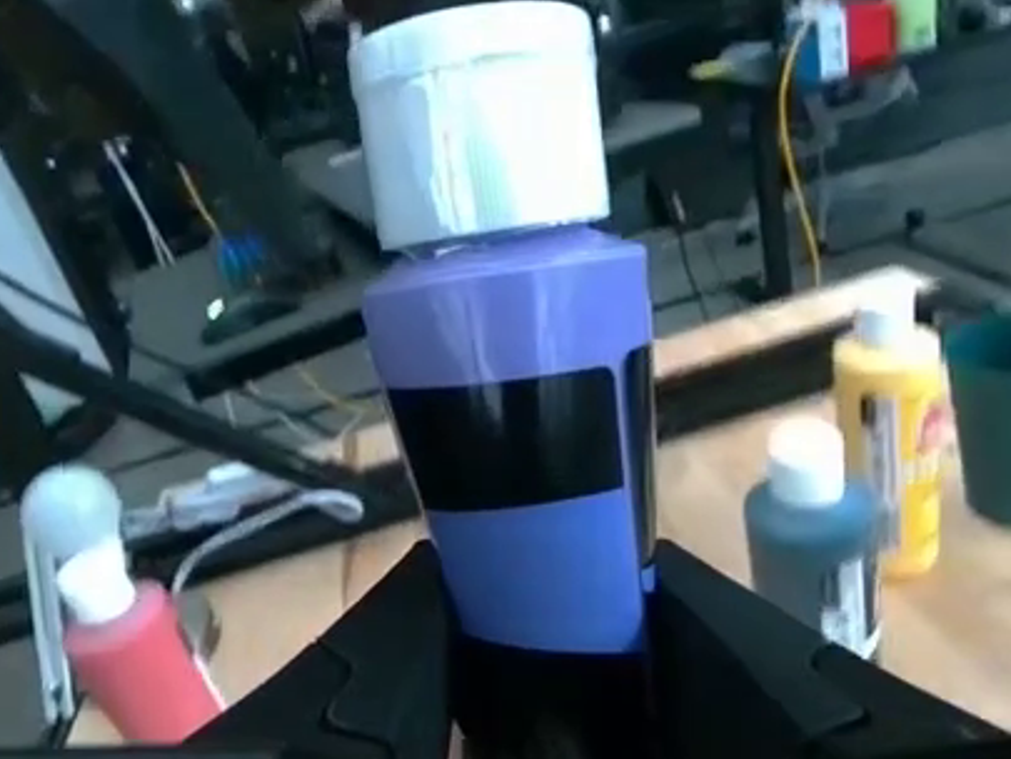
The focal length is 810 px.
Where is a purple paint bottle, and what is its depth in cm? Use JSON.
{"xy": [507, 313], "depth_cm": 8.2}
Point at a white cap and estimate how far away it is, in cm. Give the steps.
Location: (475, 91)
Opposite edges: (362, 137), (596, 103)
Size in pixels = sqrt((596 - 362)^2 + (137 - 103)^2) = 236 px
Actual size: about 2.6 cm
Depth = focal length * actual size / size in pixels = 810 * 2.6 / 236 = 8.9 cm
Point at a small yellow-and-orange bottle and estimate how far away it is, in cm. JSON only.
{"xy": [892, 408], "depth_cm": 40.1}
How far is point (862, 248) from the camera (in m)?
3.00
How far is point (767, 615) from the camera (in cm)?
8.0
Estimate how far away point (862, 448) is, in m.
0.42
